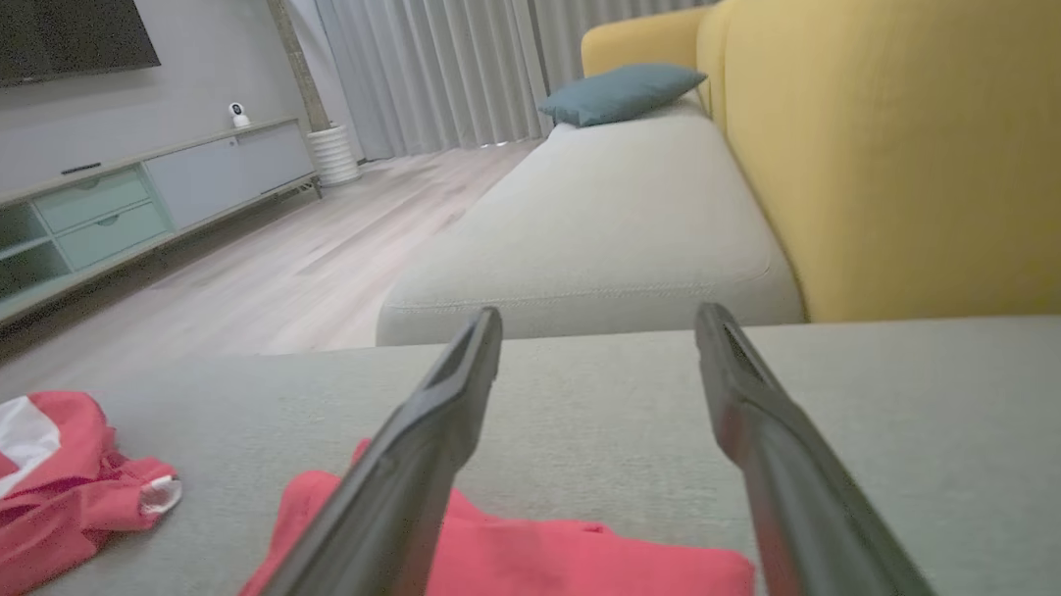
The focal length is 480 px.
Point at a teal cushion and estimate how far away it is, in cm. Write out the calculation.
Location: (611, 97)
Opposite edges: (551, 116), (694, 71)
Span in pixels = √((694 - 551)² + (116 - 71)²) = 150 px
Physical span ≈ 51.9 cm
Distance = focal length · physical span / span in pixels = 480 · 51.9 / 150 = 166.1 cm
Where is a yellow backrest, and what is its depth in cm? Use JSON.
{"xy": [972, 65], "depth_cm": 37.0}
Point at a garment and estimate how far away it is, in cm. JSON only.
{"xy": [57, 491], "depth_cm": 29.6}
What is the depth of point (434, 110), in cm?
375.6
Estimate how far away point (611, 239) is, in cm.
64.8
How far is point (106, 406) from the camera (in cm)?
45.8
